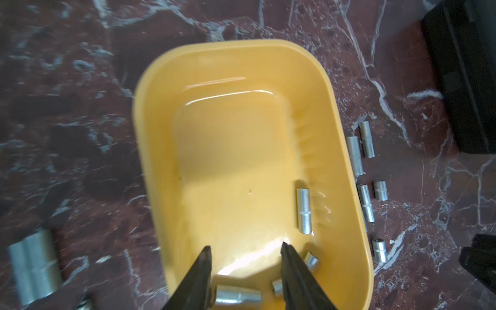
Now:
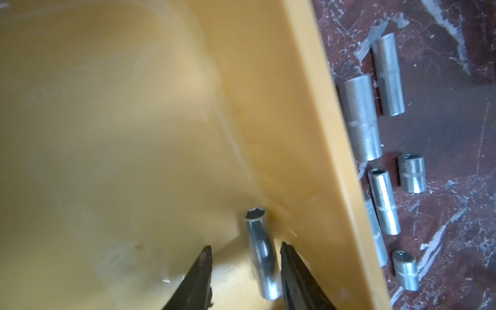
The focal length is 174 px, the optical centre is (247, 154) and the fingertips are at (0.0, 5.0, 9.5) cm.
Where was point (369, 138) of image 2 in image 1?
[357, 164]
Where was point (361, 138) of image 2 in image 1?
[353, 164]
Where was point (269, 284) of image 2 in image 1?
[306, 224]
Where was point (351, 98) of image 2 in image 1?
[349, 145]
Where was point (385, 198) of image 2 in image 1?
[366, 199]
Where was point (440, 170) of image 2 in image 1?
[398, 195]
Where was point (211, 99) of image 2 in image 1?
[291, 134]
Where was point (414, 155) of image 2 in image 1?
[381, 180]
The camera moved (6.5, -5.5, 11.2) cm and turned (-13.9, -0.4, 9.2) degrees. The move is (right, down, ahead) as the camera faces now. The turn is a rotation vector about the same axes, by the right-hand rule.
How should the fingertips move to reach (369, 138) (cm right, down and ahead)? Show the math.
Match in image 1: (357, 164)
Lens distortion: small
With the camera's turn undone = (357, 164) rotated by (13.9, 0.4, -9.2) degrees = (359, 103)
Disparity in y = 103 - 138 = -35 px
Pixels from centre = 103 - 154 = -51 px
Depth = (focal length * move down - pixels from centre * move ahead) / disparity = (174 * (-5.5) - (-51) * 11.2) / (-35) = (-957 - (-571.2)) / (-35) = -385.8 / (-35) = 11.0 cm
Right of the camera = (x - centre x) * depth / focal length = (369 - 247) * 11.0 / 174 = 7.7 cm
Down from the camera = (y - centre y) * depth / focal length = (138 - 154) * 11.0 / 174 = -1.0 cm
From the fingertips = (right, down, depth) - fingertips = (7.7, -1.0, 11.0) - (0.0, 5.0, 9.5) = (7.7, -6.0, 1.5) cm
Between the fingers? no
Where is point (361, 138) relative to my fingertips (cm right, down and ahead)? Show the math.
Match in image 1: (353, 164)
Lens distortion: small, but non-square pixels can throw off triangulation
Estimated depth ~ 10.7 cm
Right of the camera = (x - centre x) * depth / focal length = (361 - 247) * 10.7 / 174 = 7.0 cm
Down from the camera = (y - centre y) * depth / focal length = (138 - 154) * 10.7 / 174 = -1.0 cm
From the fingertips = (right, down, depth) - fingertips = (7.0, -1.0, 10.7) - (0.0, 5.0, 9.5) = (7.0, -6.0, 1.2) cm
Between the fingers? no
